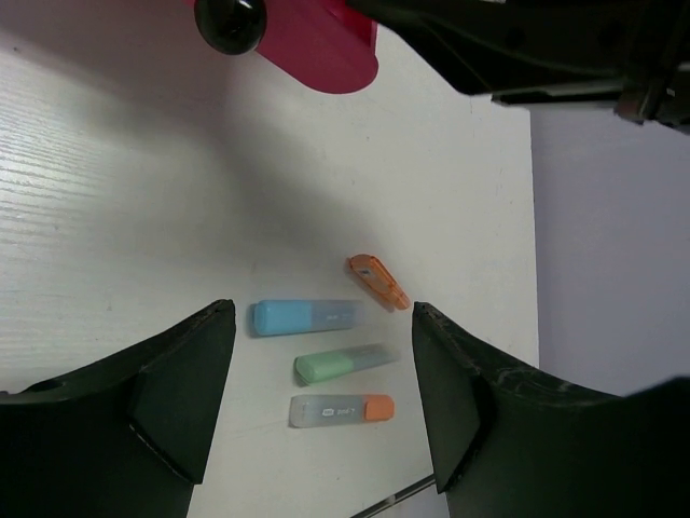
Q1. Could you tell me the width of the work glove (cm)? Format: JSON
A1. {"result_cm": null}

Q2. Does the light blue stick stretch wider than 1.2 cm? Format: JSON
A2. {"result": true}

